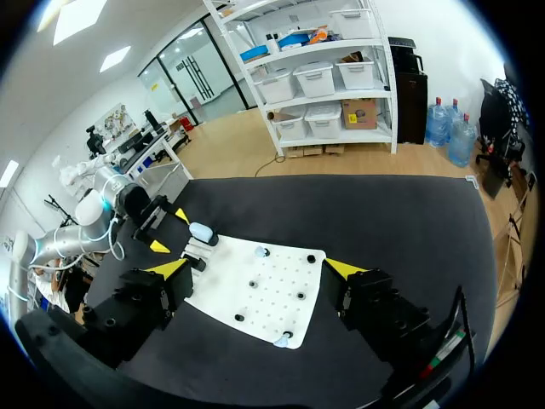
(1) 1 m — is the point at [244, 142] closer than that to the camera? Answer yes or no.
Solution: No
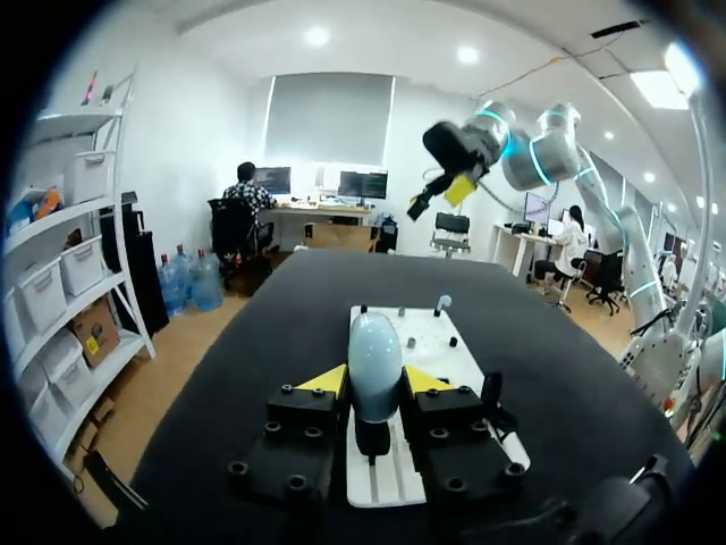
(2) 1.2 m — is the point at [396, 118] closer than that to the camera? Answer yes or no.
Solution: No
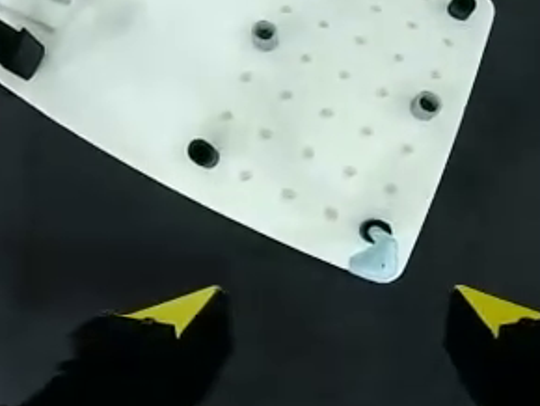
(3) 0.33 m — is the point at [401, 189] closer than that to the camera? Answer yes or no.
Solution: Yes
